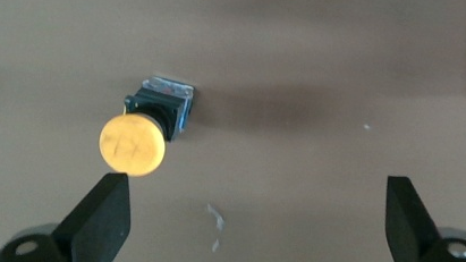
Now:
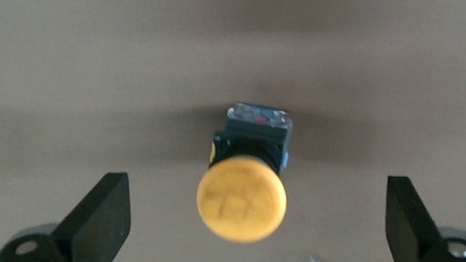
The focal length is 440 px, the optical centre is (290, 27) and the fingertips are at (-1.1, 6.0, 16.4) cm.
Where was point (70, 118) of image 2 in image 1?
[20, 77]
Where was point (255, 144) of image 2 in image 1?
[153, 107]
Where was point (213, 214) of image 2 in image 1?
[110, 153]
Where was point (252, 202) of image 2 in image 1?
[138, 146]
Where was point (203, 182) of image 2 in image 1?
[104, 128]
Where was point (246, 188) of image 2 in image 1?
[134, 136]
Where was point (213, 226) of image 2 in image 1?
[110, 161]
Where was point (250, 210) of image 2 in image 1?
[136, 152]
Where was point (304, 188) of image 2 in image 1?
[205, 149]
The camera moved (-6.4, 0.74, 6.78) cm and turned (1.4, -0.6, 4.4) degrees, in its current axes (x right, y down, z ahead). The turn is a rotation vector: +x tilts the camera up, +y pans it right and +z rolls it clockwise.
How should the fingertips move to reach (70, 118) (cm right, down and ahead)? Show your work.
In image 1: (20, 77)
Lens distortion: small
Corrected for the turn = (20, 77) rotated by (-1.4, 0.6, -4.4) degrees = (30, 108)
Disparity in x = 30 - 70 = -40 px
Pixels from centre = 30 - 290 = -260 px
Depth = (focal length * move right - pixels from centre * move ahead) / disparity = (440 * (-6.4) - (-260) * 6.78) / (-40) = (-2816 - (-1762.8)) / (-40) = -1053.2 / (-40) = 26.3 cm
Right of the camera: about -13.3 cm
Down from the camera: about 5.5 cm
Offset = (right, down, depth) - fingertips = (-13.3, 5.5, 26.3) - (-1.1, 6.0, 16.4) = (-12.2, -0.5, 9.9) cm
Between the fingers? no
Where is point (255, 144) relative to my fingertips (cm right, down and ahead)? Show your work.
In image 1: (153, 107)
Lens distortion: small
Corrected for the turn = (153, 107) rotated by (-1.4, 0.6, -4.4) degrees = (164, 128)
Disparity in x = 164 - 255 = -91 px
Pixels from centre = 164 - 290 = -126 px
Depth = (focal length * move right - pixels from centre * move ahead) / disparity = (440 * (-6.4) - (-126) * 6.78) / (-91) = (-2816 - (-854.28)) / (-91) = -1961.72 / (-91) = 21.6 cm
Right of the camera = (x - centre x) * depth / focal length = (255 - 290) * 21.6 / 440 = -1.7 cm
Down from the camera = (y - centre y) * depth / focal length = (144 - 27) * 21.6 / 440 = 5.7 cm
Offset = (right, down, depth) - fingertips = (-1.7, 5.7, 21.6) - (-1.1, 6.0, 16.4) = (-0.6, -0.3, 5.2) cm
Between the fingers? no
